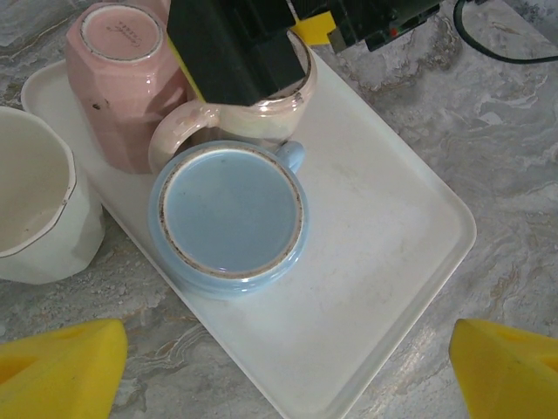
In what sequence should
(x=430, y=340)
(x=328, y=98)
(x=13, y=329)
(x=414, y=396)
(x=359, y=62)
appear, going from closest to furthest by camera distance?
(x=13, y=329) < (x=414, y=396) < (x=430, y=340) < (x=328, y=98) < (x=359, y=62)

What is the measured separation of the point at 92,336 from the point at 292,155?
0.20 m

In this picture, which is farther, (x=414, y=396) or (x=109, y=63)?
(x=414, y=396)

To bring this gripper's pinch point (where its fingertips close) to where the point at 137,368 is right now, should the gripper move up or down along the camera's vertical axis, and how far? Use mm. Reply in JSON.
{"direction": "down", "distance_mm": 80}

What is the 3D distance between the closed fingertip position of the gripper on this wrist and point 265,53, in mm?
109

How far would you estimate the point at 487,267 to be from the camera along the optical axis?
1.147 feet

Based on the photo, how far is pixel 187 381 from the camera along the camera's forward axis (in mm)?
251

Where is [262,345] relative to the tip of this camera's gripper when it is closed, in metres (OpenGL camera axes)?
(-0.017, -0.072, -0.177)

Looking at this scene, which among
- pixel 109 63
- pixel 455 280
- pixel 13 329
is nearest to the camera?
pixel 109 63

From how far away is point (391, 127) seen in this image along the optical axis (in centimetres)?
38.5

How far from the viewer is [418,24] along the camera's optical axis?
18.2 cm

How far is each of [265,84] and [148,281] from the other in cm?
19.2

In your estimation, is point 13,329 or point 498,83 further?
point 498,83

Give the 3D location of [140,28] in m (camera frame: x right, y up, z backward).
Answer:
(-0.090, 0.115, -0.215)

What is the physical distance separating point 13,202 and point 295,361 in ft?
0.80

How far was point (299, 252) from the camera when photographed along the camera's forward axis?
0.712 feet

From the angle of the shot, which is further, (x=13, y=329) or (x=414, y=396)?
(x=414, y=396)

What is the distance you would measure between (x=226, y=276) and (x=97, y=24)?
172 millimetres

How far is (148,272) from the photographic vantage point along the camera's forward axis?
0.27 m

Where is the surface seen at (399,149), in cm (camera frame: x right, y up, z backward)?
(12.5, 6.5, -36.8)

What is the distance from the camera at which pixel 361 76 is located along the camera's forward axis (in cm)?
40.3

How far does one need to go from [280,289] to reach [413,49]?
1.180 ft

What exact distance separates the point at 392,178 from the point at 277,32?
0.25 meters

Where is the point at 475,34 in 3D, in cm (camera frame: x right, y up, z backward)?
(27.6, 25.2, -48.6)

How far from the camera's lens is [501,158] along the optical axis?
410 millimetres

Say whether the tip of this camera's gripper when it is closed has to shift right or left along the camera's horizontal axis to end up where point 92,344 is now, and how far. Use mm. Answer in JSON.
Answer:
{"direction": "left", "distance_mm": 46}

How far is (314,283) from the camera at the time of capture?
298 millimetres
